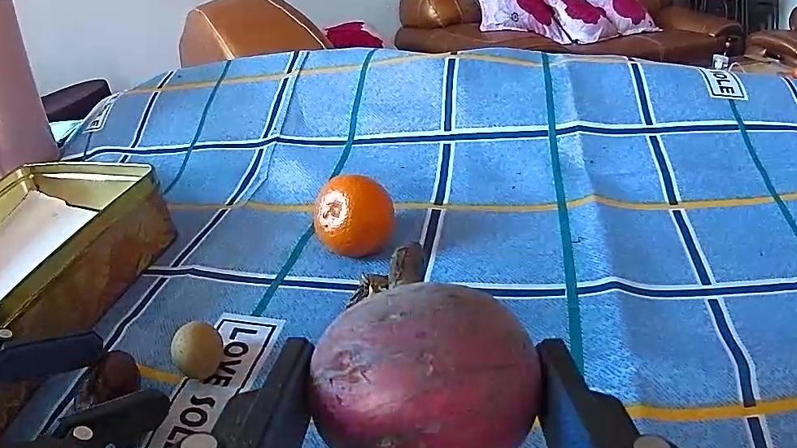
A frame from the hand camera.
**Question:** Is the orange @ column 354, row 208 small enough across to fit a 8 cm opening? (Y/N)
**Answer:** Y

